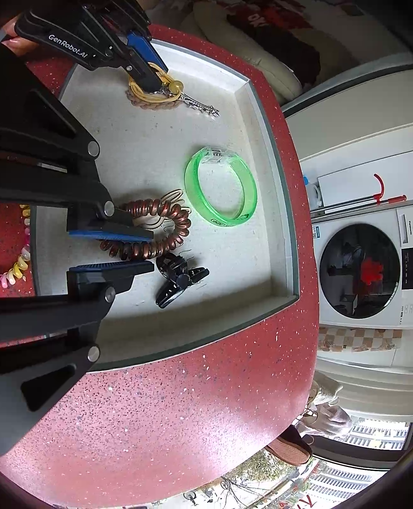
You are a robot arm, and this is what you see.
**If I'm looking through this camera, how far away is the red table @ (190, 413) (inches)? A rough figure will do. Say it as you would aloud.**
five inches

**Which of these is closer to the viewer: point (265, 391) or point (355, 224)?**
point (265, 391)

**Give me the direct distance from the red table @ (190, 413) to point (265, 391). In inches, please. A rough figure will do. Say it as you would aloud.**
four inches

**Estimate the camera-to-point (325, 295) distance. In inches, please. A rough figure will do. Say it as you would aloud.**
thirty-six inches

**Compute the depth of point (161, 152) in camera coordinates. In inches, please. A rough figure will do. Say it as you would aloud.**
six inches

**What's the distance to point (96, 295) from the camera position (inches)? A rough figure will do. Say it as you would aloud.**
three inches

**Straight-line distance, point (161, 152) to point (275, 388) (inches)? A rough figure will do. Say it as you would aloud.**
twelve inches

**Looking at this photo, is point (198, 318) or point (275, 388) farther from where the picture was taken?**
point (275, 388)

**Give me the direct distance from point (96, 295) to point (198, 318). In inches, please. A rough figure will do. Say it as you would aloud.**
four inches

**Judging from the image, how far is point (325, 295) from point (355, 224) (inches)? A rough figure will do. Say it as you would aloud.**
seventeen inches

